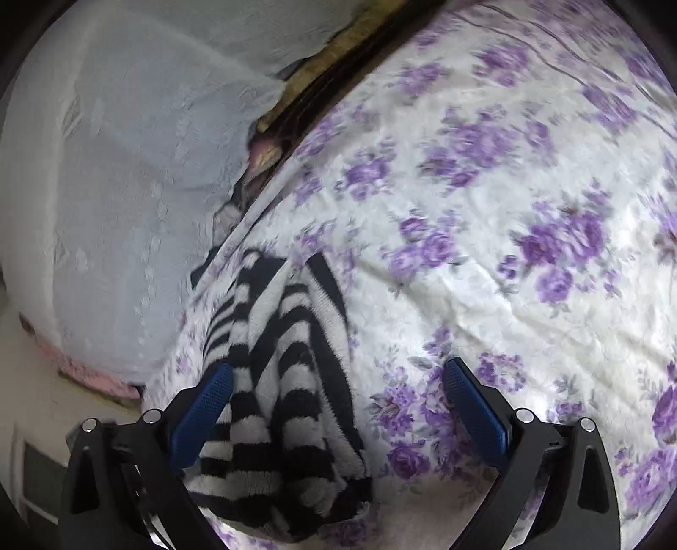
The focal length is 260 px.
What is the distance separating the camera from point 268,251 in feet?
0.936

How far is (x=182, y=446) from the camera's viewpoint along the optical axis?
62 mm

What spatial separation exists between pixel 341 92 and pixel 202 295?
494 mm

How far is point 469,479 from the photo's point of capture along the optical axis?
0.237 feet

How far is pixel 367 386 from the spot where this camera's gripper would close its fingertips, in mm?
22

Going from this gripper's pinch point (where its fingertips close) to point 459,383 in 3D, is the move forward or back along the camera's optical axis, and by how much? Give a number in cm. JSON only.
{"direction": "back", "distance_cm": 4.2}

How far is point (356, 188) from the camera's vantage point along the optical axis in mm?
207

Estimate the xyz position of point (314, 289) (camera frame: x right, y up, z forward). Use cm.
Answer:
(-1.8, 0.0, 18.0)

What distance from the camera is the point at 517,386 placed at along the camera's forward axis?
2.96 inches

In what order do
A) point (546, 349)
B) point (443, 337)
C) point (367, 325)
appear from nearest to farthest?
point (546, 349)
point (443, 337)
point (367, 325)

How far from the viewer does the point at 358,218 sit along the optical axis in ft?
0.635

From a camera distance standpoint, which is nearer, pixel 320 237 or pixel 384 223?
pixel 384 223

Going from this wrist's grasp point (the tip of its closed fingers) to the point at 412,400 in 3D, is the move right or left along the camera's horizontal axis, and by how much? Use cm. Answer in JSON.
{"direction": "right", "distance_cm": 3.2}

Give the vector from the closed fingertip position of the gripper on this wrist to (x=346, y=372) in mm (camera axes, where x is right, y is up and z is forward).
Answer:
(2, -11, 12)

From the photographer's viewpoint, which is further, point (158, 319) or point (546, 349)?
point (158, 319)

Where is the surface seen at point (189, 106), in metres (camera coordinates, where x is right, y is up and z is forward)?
(-0.278, 0.336, 0.332)

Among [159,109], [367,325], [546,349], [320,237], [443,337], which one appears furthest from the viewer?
[159,109]

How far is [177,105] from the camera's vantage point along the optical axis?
32.4 centimetres

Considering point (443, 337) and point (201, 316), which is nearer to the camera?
point (443, 337)

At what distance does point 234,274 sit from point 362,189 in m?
0.237

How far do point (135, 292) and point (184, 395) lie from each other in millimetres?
806

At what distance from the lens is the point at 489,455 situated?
61 millimetres

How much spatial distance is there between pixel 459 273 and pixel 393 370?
0.058m

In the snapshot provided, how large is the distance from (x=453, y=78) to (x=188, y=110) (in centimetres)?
45.4

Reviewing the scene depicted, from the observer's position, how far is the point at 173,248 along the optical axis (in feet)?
1.922

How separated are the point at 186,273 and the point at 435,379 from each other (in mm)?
728

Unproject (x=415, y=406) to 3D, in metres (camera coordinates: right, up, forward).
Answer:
(0.034, -0.054, 0.107)
